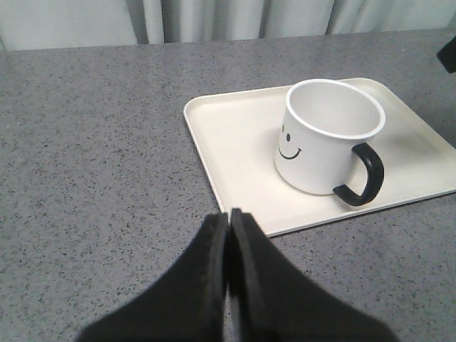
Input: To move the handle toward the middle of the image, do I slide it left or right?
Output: left
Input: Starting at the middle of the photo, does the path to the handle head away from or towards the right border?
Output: towards
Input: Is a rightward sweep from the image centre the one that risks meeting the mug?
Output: yes
